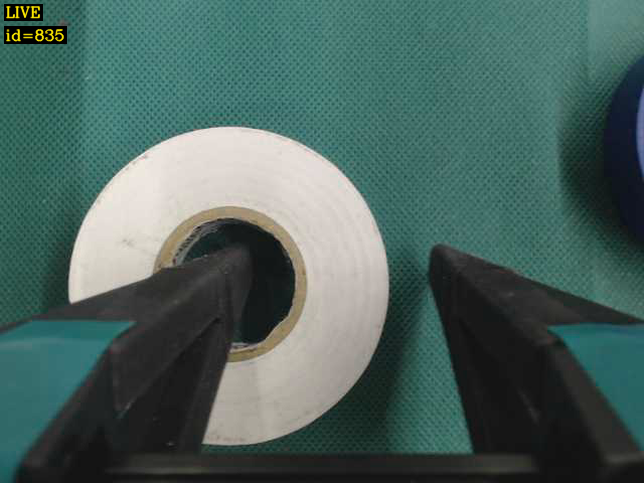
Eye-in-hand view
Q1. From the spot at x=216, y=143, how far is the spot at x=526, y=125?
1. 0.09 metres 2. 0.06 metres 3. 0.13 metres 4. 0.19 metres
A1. 1. 0.09 metres

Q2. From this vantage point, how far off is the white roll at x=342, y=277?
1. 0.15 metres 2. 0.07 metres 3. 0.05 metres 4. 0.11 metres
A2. 1. 0.15 metres

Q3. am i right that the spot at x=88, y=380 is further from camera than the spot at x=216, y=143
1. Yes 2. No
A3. 2. No

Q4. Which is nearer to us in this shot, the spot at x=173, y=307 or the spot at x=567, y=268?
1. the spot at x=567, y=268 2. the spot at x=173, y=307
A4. 2. the spot at x=173, y=307

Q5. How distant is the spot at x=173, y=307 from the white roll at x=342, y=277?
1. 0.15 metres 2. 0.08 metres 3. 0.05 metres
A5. 3. 0.05 metres

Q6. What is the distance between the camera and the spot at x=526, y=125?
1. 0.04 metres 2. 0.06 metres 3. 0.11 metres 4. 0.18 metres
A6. 4. 0.18 metres

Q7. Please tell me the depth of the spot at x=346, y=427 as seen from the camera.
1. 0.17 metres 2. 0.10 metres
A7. 1. 0.17 metres

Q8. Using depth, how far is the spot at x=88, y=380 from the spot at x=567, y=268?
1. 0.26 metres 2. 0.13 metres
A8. 2. 0.13 metres

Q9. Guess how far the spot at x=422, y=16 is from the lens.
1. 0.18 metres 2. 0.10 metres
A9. 1. 0.18 metres

